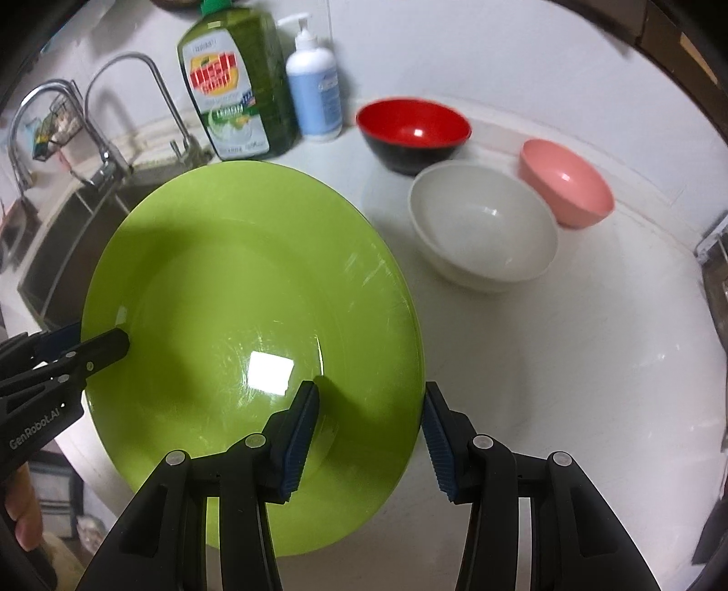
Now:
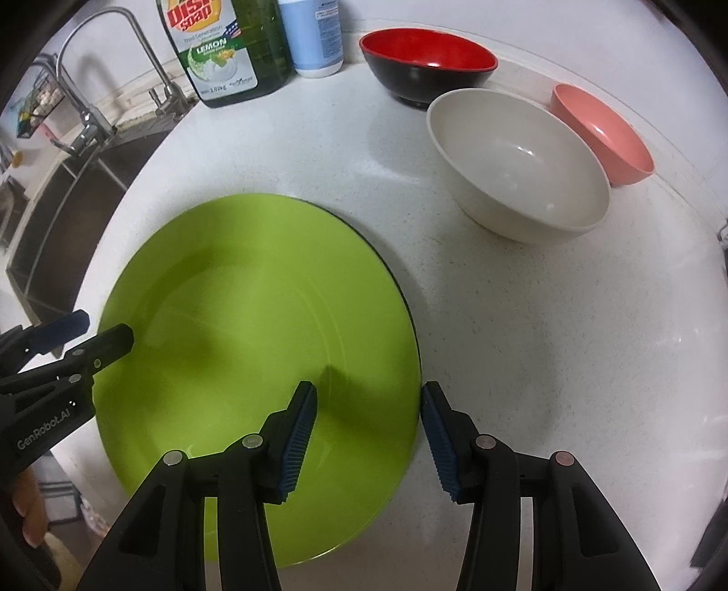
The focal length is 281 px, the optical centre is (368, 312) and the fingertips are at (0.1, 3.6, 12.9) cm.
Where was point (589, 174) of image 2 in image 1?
[544, 229]
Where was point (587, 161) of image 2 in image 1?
[543, 218]
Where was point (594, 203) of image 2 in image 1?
[546, 254]
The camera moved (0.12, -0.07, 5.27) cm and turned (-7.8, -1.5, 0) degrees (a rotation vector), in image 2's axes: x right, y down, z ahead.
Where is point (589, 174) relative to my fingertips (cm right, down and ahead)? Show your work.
Match in image 1: (544, 229)
Lens distortion: too large to triangulate
Depth by eye ≈ 13.0 cm
Right of the camera ≈ 15.3 cm
Down from the camera ≈ -9.5 cm
Offset = (right, down, depth) − fingertips = (15.3, -9.5, 13.0) − (0.1, 3.6, 12.9) = (15.2, -13.1, 0.1) cm
Between the fingers? no
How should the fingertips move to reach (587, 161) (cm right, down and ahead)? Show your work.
Match in image 1: (543, 218)
Lens distortion: too large to triangulate
Depth by eye ≈ 13.0 cm
Right of the camera ≈ 15.5 cm
Down from the camera ≈ -10.6 cm
Offset = (right, down, depth) − fingertips = (15.5, -10.6, 13.0) − (0.1, 3.6, 12.9) = (15.4, -14.2, 0.1) cm
Between the fingers? no
